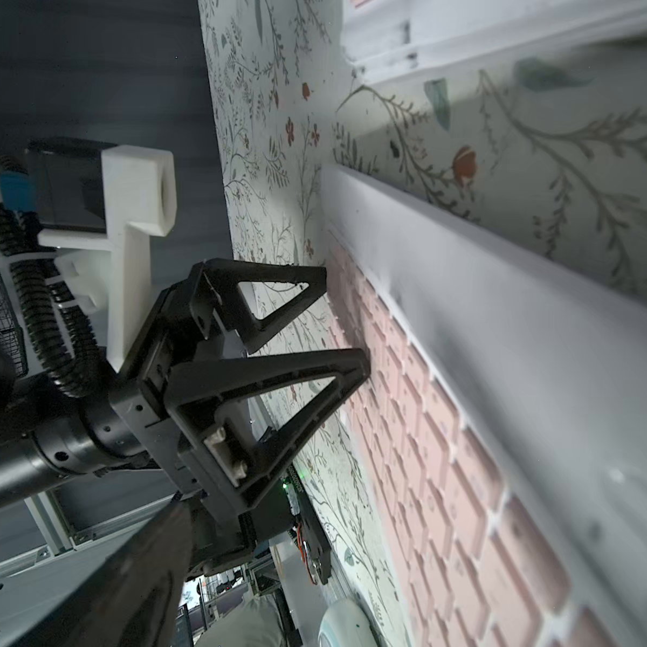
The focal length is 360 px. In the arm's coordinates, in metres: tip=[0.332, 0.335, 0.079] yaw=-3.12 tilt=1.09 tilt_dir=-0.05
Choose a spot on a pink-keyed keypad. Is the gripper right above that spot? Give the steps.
Pink-keyed keypad: pixel (480, 571)
Where the gripper would land: (455, 474)
Offset right in the image ≈ 0.016 m
Offset up in the image ≈ -0.019 m
Image right, in the arm's axes = (cos(yaw), sin(yaw)) = (cos(-3.12), sin(-3.12)) = (-1.000, -0.022)
Image up, in the arm's axes = (-sin(yaw), cos(yaw)) = (0.022, -1.000)
Move = offset right · image right + offset up · image up = 0.016 · (-1.000, -0.022) + (-0.019) · (0.022, -1.000) = (-0.016, 0.019) m
Target = tip + move = (0.332, 0.335) + (-0.016, 0.019) = (0.316, 0.354) m
Length of the move = √((-0.016)² + 0.019²) = 0.025 m
Lined up (within 0.02 m)? 0.025 ≥ 0.02, so no
